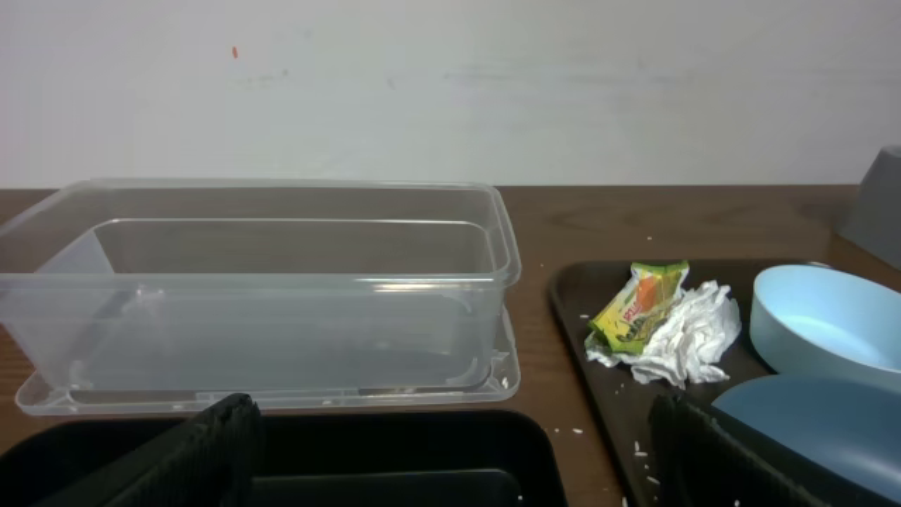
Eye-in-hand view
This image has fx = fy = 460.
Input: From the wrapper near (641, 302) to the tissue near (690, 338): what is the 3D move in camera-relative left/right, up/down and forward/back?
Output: Right 2.1 centimeters, down 2.2 centimeters and back 3.7 centimeters.
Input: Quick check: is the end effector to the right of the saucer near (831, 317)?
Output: No.
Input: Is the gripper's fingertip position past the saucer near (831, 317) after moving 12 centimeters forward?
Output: No.
